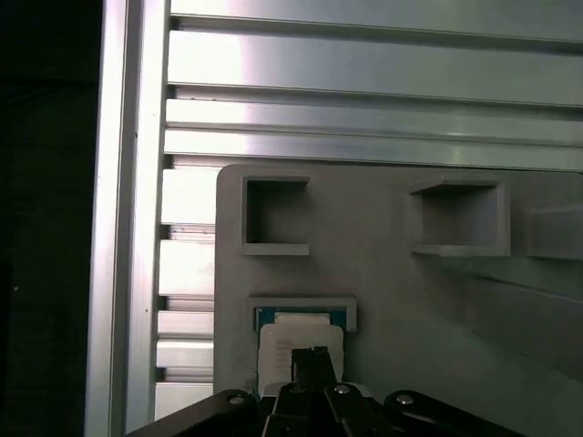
Range to the point at 98,413 in millimeters? Digits only. 198
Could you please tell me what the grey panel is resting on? The grey panel is resting on a ridged, silvery metal surface.
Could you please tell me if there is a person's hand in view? No, there isn't.
Depth estimate for the point at 356,264, please. (Unit: millimeters) Digits only. 202
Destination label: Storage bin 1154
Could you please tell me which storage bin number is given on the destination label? The destination label gives storage bin number 1154.
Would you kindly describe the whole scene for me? The camera looks down at a ridged, shiny metal surface with a grey panel lying on it. The panel has raised box-like holders, and a white piece with some blue behind it sits near the black gripper at the bottom. The area to the left is very dark.
Camera-to-point at 301,330 range in millimeters? Digits only. 184
